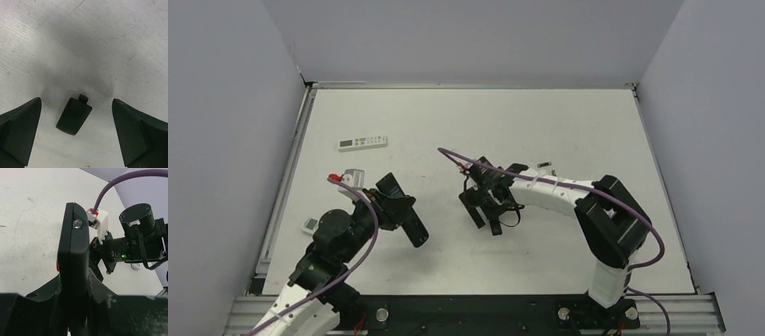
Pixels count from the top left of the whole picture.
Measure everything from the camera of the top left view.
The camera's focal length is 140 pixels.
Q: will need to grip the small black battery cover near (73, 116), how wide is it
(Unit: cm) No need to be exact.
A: 3 cm
